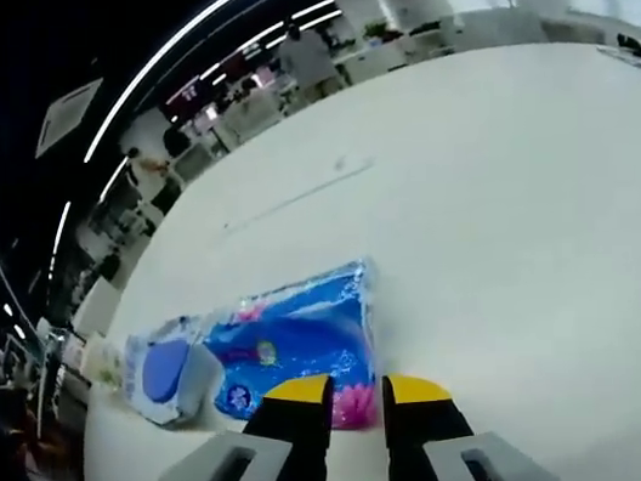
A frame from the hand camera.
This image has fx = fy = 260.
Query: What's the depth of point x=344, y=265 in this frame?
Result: 20.2 centimetres
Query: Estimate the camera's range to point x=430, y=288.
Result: 15.0 centimetres
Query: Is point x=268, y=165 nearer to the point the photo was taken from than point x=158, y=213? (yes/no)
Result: Yes
